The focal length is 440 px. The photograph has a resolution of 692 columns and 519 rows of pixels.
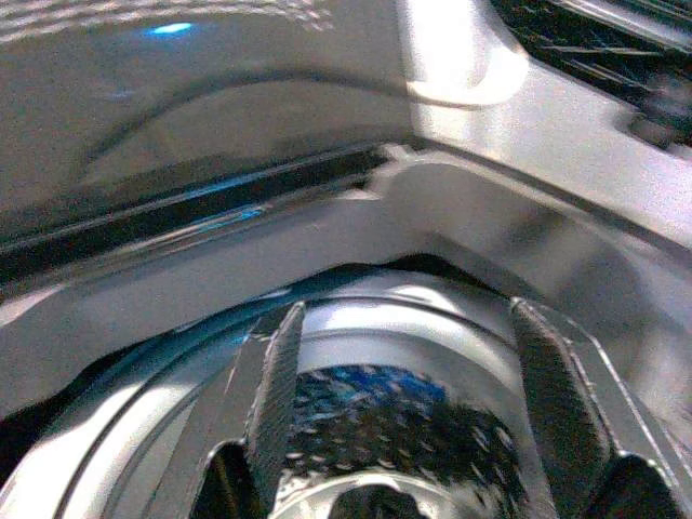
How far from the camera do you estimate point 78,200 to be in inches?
12.05

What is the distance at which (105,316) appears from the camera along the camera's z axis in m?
0.35

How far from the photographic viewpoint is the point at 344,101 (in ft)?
1.26

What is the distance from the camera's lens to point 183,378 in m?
0.40

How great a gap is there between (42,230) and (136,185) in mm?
68

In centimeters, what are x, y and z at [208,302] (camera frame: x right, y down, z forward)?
(-12.4, 3.8, 38.4)

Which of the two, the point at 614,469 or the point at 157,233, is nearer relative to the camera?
the point at 614,469

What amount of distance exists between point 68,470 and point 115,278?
0.507ft

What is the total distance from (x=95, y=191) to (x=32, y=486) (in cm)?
21.9

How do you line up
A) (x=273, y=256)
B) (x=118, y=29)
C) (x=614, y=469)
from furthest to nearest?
(x=273, y=256) → (x=118, y=29) → (x=614, y=469)

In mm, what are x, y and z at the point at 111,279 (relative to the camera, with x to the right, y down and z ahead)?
(-179, 16, 330)

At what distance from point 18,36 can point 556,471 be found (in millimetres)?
350

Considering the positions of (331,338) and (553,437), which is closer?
(553,437)

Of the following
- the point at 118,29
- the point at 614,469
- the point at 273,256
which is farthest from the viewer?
the point at 273,256

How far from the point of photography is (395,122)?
41.1 centimetres

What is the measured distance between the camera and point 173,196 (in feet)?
1.10

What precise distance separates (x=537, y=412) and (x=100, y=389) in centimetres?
38.1

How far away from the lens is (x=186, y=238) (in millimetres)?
342

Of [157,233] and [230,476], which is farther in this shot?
[157,233]

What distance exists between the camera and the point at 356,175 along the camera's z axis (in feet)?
1.31

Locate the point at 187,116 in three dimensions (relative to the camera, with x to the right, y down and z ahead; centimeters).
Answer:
(-12.0, -10.6, 32.6)

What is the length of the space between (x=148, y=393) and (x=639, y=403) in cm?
39.6

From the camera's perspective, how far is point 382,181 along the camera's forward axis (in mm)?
383
